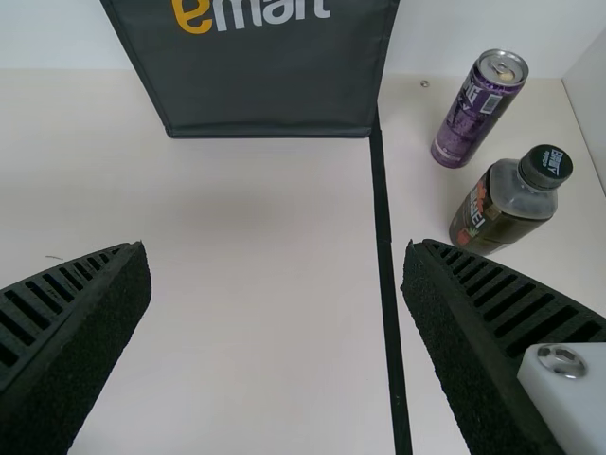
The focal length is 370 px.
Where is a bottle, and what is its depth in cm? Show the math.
Location: (512, 199)
Edge pixels: (489, 168), (531, 231)
Apparent size = √((531 − 489)² + (231 − 168)²) = 76 px
Actual size ≈ 7.6 cm
Depth = focal length × actual size / apparent size = 370 × 7.6 / 76 = 37.0 cm
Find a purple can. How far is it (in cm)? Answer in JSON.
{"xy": [497, 76], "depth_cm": 39.1}
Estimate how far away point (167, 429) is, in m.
0.38
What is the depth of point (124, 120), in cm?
54.6
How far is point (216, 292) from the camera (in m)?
0.44
